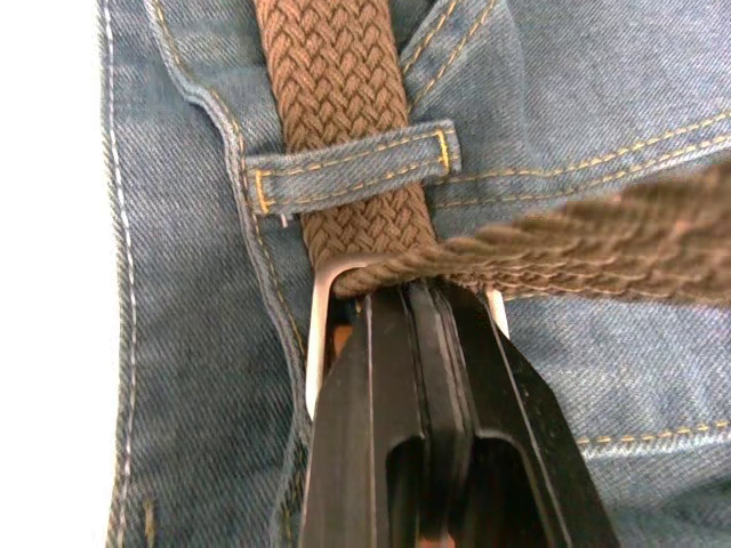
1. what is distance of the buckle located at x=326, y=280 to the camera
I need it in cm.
~9.2 cm.
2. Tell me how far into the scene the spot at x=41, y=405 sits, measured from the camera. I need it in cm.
~9.2 cm.
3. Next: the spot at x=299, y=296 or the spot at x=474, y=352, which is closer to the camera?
The spot at x=474, y=352.
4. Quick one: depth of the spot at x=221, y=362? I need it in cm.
~9.5 cm.
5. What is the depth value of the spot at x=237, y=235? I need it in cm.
~10.2 cm.
